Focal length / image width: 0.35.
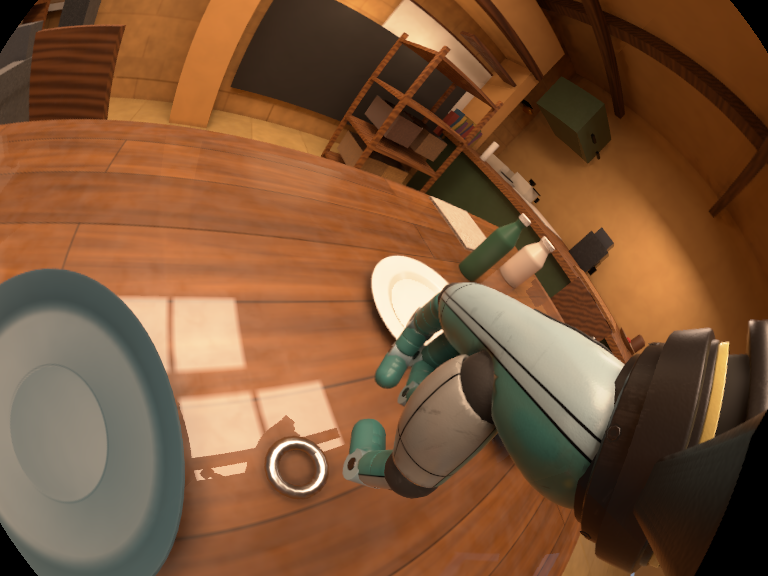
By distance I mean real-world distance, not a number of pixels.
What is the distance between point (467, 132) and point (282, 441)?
139.06 inches

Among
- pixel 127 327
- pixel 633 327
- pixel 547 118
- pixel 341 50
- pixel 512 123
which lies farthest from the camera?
pixel 512 123

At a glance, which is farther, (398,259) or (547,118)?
(547,118)

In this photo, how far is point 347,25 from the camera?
1719mm

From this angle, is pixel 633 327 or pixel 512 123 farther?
pixel 512 123

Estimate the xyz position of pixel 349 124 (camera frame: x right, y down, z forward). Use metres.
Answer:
(-0.405, -1.920, 2.774)

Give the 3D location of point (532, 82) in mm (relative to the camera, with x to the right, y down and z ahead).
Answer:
(1892, -2618, 2388)

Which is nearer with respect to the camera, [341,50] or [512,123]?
[341,50]

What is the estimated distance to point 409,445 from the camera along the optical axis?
88 millimetres

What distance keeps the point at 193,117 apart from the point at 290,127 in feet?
3.93

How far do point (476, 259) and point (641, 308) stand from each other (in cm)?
370.7

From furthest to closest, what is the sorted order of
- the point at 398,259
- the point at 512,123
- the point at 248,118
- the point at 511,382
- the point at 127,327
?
the point at 512,123, the point at 248,118, the point at 398,259, the point at 127,327, the point at 511,382

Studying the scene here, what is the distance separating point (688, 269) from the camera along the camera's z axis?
192.0 centimetres

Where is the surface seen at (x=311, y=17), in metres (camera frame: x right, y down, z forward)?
(-0.664, -2.477, 1.534)

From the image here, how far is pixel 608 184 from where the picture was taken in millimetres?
2787

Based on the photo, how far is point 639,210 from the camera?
2.46 m

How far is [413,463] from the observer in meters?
0.09

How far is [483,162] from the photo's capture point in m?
2.56

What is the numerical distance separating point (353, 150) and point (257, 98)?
127.1cm

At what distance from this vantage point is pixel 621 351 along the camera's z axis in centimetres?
152.7

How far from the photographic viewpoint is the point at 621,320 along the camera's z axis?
106.88 inches

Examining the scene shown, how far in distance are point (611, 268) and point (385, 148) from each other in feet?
11.09

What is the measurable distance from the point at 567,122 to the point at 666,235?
2.04 meters
